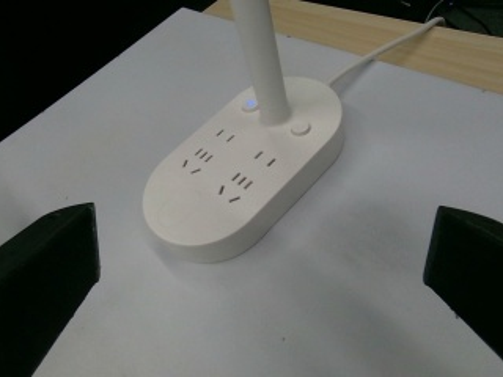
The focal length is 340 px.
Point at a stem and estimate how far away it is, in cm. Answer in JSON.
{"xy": [263, 60], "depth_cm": 22.0}
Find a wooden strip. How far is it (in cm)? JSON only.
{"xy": [444, 47], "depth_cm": 33.0}
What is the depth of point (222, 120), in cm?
28.7
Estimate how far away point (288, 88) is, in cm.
28.5
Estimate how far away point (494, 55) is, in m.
0.31
